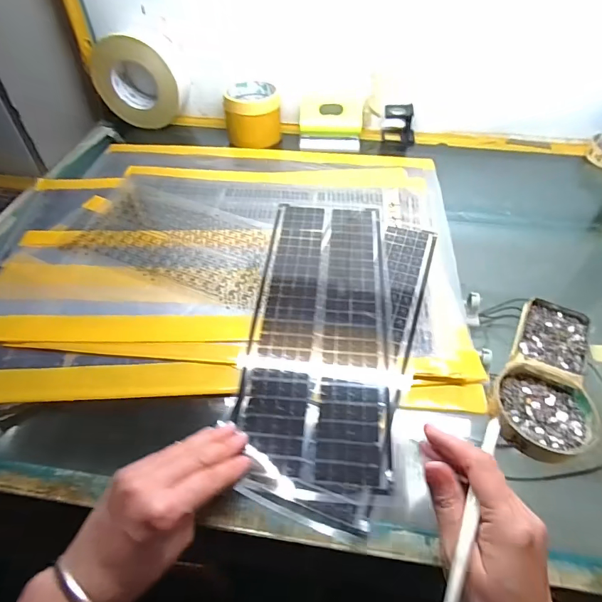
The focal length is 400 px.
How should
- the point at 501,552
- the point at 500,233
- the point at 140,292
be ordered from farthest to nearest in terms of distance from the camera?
the point at 500,233 → the point at 140,292 → the point at 501,552

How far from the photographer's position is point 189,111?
72.7 centimetres

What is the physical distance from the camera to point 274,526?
306 millimetres

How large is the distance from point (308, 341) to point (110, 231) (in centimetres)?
30.5

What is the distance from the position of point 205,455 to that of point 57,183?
1.580 ft

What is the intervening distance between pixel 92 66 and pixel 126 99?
65 mm

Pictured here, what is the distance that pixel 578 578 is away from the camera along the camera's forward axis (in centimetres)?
28.3

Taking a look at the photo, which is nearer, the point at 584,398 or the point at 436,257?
the point at 584,398

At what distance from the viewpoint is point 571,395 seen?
1.178 feet

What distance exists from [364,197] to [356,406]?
12.72 inches

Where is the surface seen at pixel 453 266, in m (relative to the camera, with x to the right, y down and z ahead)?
(0.183, -0.041, 0.484)

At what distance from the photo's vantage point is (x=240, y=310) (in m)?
0.43

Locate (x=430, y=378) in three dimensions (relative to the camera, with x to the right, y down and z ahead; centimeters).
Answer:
(12.0, 7.1, 37.3)

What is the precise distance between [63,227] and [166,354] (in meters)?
0.26

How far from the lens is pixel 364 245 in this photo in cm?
50.0

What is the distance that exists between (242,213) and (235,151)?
0.19 metres

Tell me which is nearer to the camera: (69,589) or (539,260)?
(69,589)

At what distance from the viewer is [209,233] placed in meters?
0.52

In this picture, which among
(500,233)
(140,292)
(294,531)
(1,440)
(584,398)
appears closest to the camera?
(294,531)

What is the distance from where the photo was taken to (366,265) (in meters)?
0.48

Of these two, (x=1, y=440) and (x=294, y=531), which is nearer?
(x=294, y=531)

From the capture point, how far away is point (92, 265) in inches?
18.75

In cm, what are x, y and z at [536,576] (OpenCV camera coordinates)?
(13.9, 16.3, 23.9)
